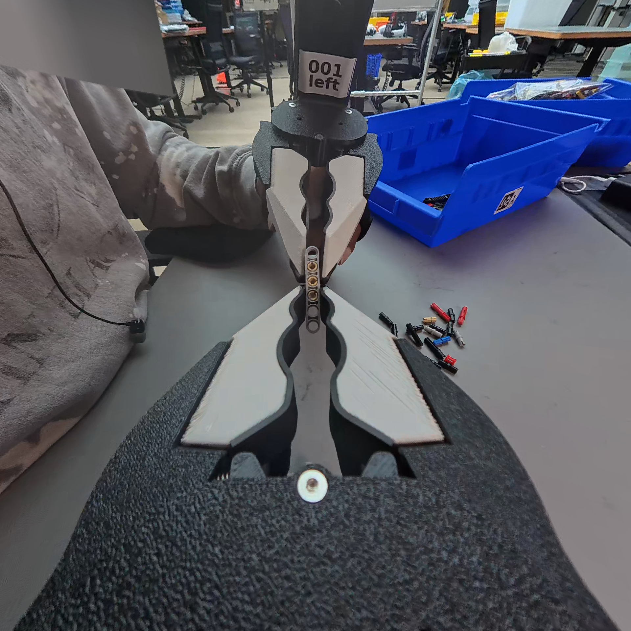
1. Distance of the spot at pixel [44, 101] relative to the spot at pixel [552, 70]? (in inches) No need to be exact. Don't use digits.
Two hundred forty-four inches.
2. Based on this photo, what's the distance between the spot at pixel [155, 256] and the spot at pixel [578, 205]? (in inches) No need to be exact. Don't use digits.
Twenty-five inches.
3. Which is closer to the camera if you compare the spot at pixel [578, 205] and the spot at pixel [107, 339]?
The spot at pixel [107, 339].
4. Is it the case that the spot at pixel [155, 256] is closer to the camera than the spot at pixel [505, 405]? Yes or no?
No.
